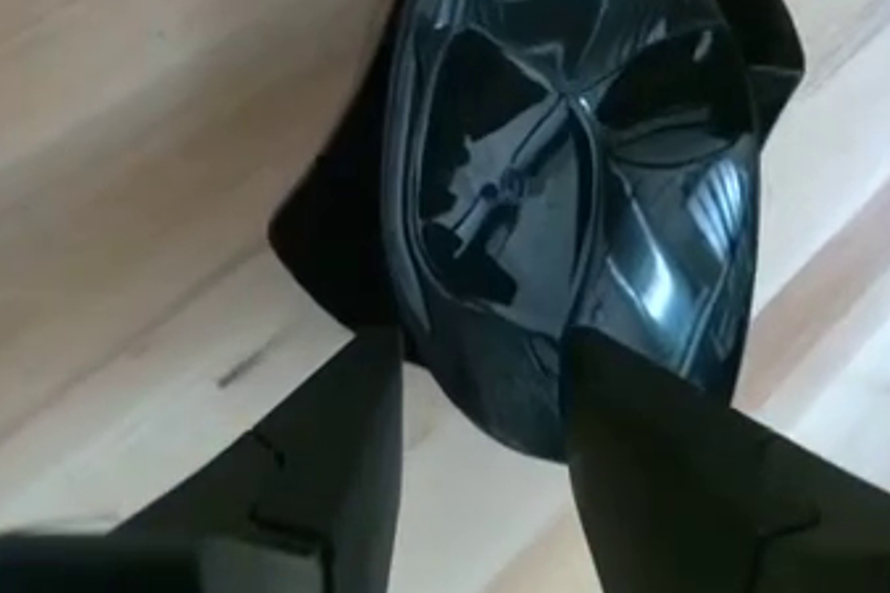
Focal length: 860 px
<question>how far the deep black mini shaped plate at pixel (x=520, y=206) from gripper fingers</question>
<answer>0.9 in.</answer>
